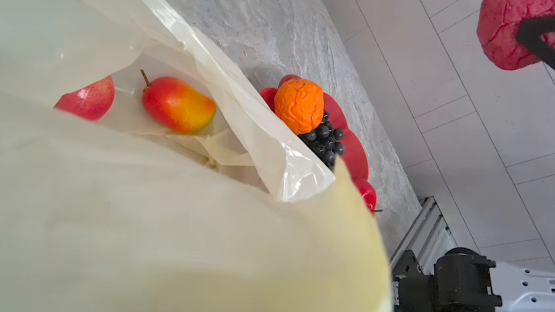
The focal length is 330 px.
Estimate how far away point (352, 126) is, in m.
0.654
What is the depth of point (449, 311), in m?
0.462
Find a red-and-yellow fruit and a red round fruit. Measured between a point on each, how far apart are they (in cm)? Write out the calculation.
Red-and-yellow fruit: pixel (177, 106), depth ≈ 36.5 cm
Red round fruit: pixel (98, 101), depth ≈ 31.2 cm
Gap across the image ≈ 5.9 cm
Depth gap = 36.5 - 31.2 = 5.3 cm
Straight-line distance = √(gap across the image² + depth gap²) = √(5.9² + 5.3²) = 7.9 cm
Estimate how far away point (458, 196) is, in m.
0.755
